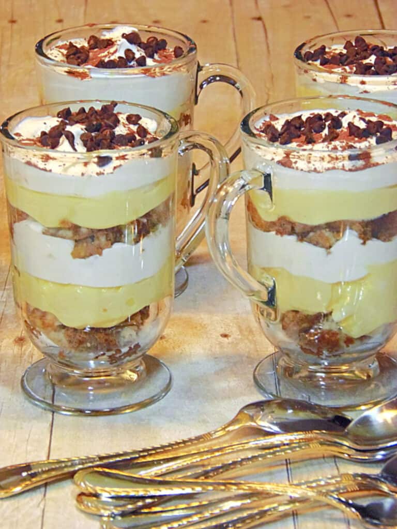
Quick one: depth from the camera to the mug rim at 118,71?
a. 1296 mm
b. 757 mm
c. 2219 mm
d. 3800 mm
b
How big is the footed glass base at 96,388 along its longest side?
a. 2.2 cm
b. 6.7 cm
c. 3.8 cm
b
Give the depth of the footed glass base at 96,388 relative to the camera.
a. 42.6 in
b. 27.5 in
b
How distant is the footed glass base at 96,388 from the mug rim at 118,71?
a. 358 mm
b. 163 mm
b
